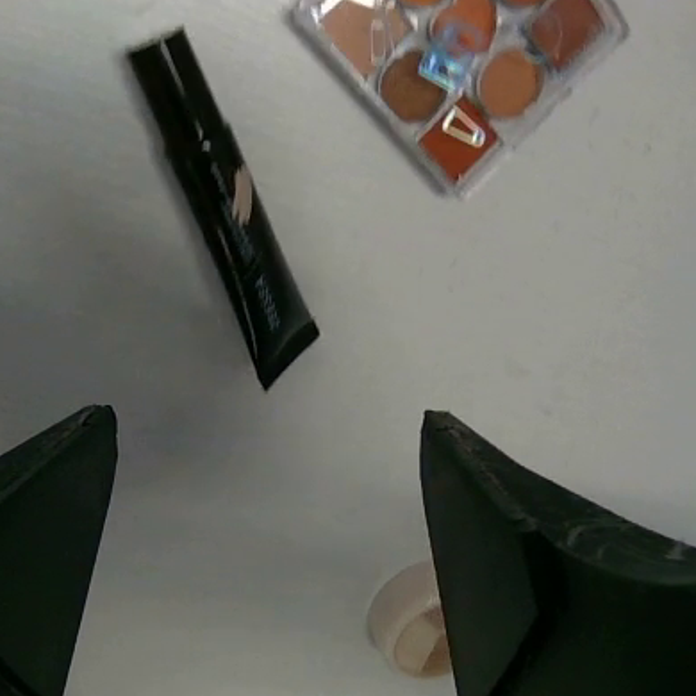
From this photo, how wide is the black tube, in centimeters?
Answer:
My estimate is 1.7cm.
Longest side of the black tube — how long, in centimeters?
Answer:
Estimated 9.6cm.
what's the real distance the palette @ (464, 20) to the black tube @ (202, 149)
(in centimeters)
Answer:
Just about 8.0cm.
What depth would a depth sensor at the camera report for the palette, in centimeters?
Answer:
Close to 18.7cm.
